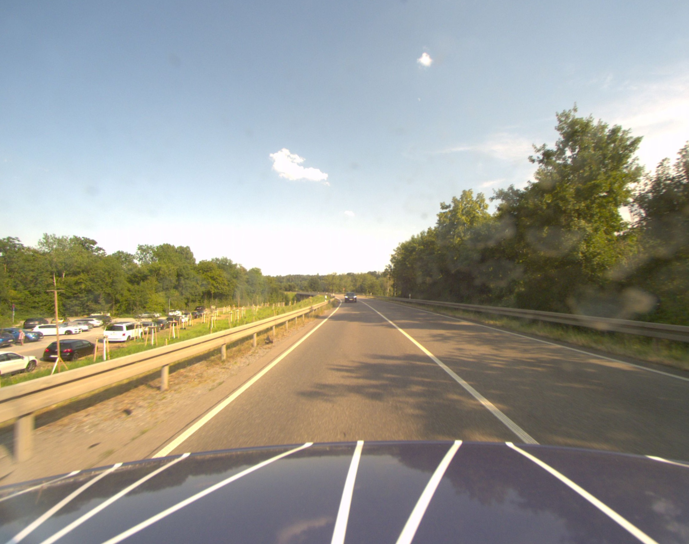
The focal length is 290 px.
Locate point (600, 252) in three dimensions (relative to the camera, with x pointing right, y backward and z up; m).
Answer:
(10.09, -10.91, 0.75)

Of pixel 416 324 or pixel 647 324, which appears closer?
pixel 647 324

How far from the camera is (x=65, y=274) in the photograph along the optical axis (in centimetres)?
6799

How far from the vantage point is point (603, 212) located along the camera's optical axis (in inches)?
506

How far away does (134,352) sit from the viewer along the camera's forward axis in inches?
818

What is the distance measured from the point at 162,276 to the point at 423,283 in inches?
2715

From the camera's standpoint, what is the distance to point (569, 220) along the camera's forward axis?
1119 centimetres

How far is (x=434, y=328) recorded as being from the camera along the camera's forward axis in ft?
41.3

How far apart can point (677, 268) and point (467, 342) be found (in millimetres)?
6572

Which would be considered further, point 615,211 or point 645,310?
point 615,211

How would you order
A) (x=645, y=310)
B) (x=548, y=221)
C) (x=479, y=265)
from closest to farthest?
1. (x=645, y=310)
2. (x=548, y=221)
3. (x=479, y=265)

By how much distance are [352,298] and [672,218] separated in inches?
1498

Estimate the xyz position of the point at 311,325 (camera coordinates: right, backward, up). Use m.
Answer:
(-1.68, -15.23, -2.88)

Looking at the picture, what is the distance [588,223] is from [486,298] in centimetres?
950

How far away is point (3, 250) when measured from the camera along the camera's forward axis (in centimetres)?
6030

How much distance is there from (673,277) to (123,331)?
130 feet

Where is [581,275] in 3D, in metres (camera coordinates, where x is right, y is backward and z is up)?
(9.82, -11.44, -0.14)

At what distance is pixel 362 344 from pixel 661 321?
29.2ft

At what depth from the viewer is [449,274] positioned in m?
27.3

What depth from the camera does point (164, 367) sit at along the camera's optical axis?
15.6 feet

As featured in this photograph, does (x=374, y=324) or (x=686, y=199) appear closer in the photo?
(x=686, y=199)

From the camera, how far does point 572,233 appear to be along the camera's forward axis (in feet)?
37.6

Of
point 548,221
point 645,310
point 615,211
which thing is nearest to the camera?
point 645,310
